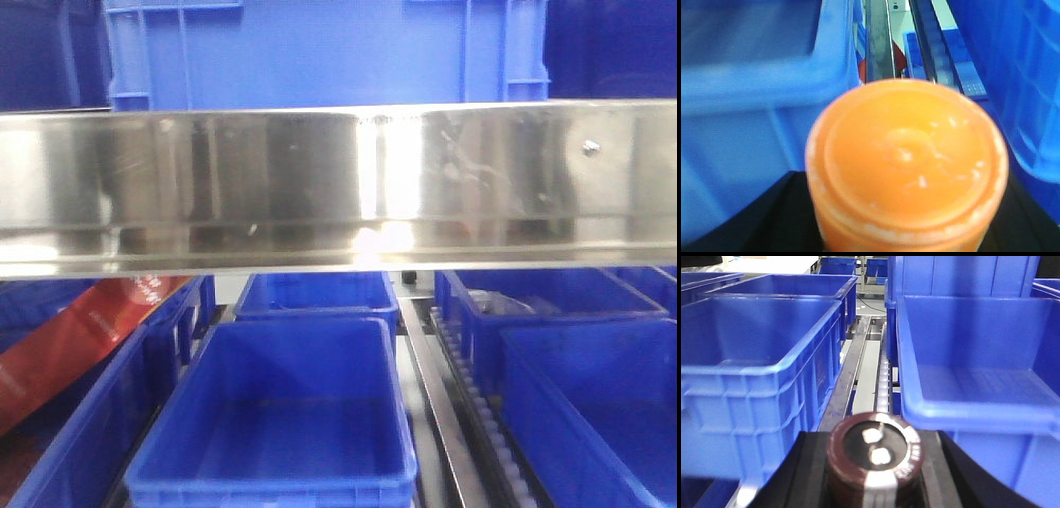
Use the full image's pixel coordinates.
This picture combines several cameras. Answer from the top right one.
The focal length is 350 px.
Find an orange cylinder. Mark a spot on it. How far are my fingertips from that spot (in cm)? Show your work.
Where the fingertips would meet: pixel (893, 179), depth ≈ 12.0 cm
Orange cylinder: pixel (907, 157), depth ≈ 7.7 cm
Forward = object depth - fingertip depth = 7.7 - 12.0 = -4.3 cm
Right of the fingertips ≈ 0.3 cm
Down from the fingertips ≈ -1.6 cm
Total distance = sqrt(forward^2 + right^2 + down^2) = sqrt((-4.3)^2 + 0.3^2 + (-1.6)^2) = 4.6 cm
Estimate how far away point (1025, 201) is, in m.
0.098
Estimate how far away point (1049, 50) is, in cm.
25.7
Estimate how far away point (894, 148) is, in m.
0.078
